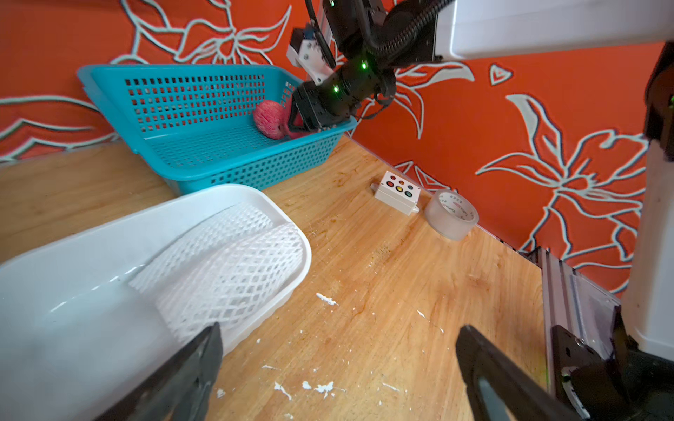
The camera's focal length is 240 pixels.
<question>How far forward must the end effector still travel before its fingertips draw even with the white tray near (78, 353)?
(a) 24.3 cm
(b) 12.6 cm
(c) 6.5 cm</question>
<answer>(c) 6.5 cm</answer>
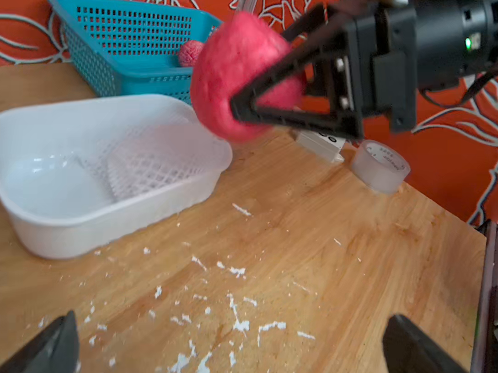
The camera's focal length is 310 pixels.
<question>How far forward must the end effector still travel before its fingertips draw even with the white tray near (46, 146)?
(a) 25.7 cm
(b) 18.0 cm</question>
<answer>(a) 25.7 cm</answer>
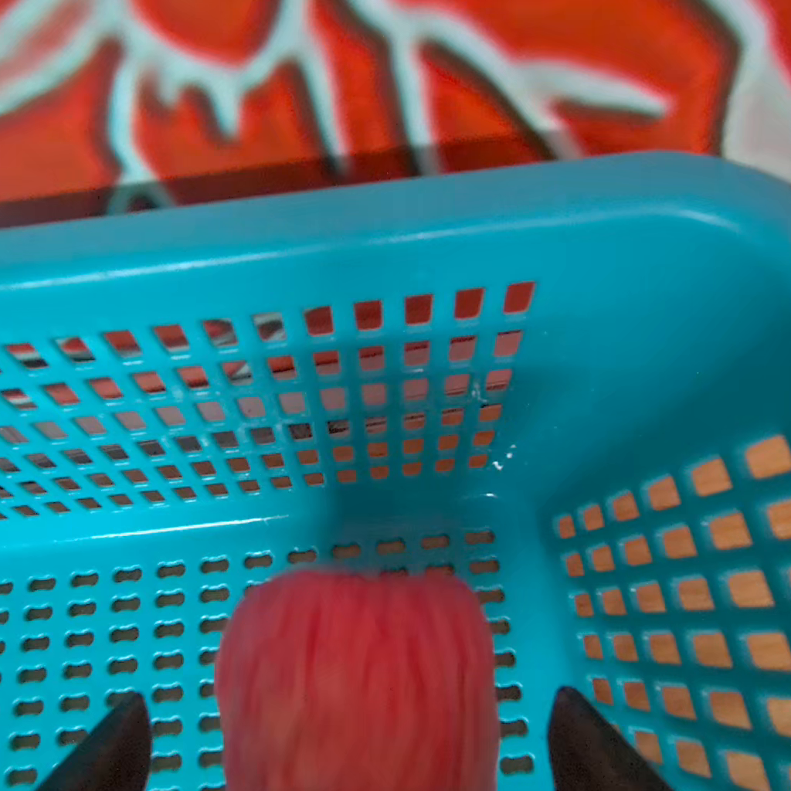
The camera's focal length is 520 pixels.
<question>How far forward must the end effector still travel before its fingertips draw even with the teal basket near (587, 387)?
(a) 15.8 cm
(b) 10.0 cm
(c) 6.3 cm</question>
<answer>(c) 6.3 cm</answer>
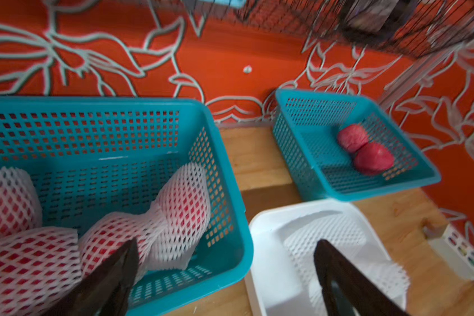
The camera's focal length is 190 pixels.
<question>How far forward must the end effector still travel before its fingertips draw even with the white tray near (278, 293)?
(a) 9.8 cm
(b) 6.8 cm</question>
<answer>(a) 9.8 cm</answer>
